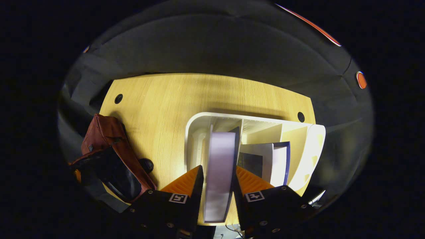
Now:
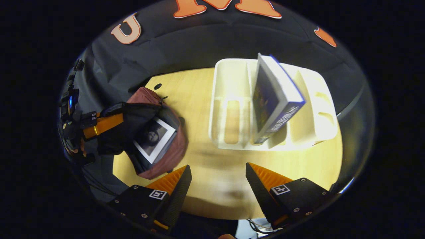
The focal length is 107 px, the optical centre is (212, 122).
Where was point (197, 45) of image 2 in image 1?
[161, 49]
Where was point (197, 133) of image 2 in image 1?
[171, 173]
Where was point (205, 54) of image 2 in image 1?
[174, 60]
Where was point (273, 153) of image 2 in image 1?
hidden
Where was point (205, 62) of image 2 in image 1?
[175, 69]
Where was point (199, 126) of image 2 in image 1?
[172, 166]
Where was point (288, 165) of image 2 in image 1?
hidden
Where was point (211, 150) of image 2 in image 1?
hidden
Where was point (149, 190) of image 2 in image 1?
on the gripper
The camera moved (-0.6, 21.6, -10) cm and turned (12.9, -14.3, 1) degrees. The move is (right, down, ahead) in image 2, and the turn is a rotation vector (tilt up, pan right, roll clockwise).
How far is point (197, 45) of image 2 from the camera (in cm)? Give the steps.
In image 1: (161, 49)
Lens distortion: too large to triangulate
Estimated depth ≈ 33.2 cm
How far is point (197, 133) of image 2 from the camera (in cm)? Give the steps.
In image 1: (171, 173)
Lens distortion: too large to triangulate
Estimated depth ≈ 37.3 cm
